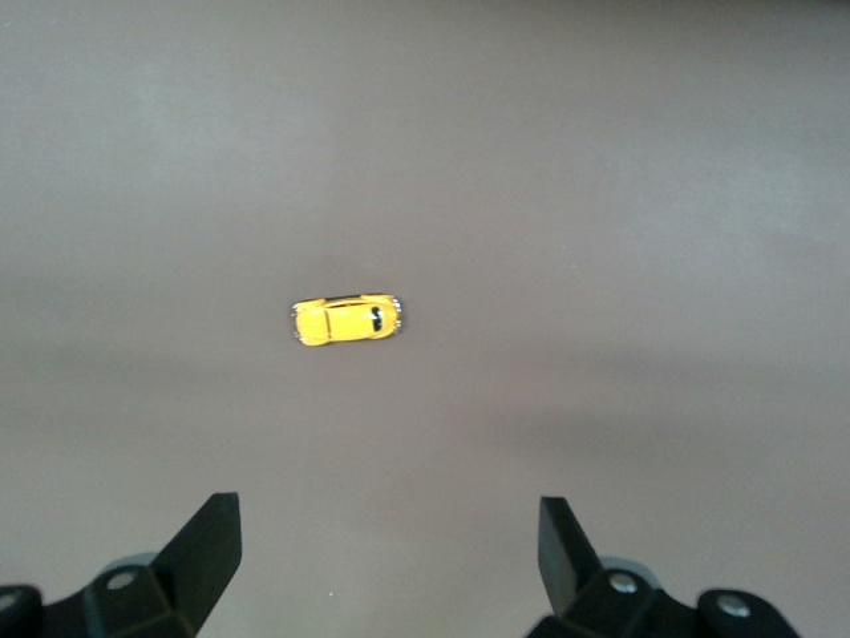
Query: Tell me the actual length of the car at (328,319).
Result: 11.2 cm
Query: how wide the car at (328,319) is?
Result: 4.6 cm
